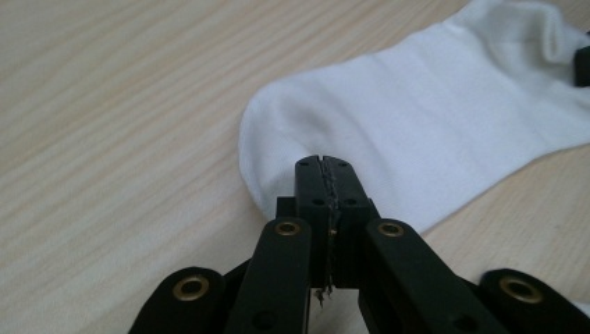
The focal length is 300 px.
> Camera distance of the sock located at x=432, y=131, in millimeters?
Maybe 137 mm.
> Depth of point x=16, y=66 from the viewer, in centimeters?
The depth is 13.8 cm.
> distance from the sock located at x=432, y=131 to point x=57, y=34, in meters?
0.186 m or so.
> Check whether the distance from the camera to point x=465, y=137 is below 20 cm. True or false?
true
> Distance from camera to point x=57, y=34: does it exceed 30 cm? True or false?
false
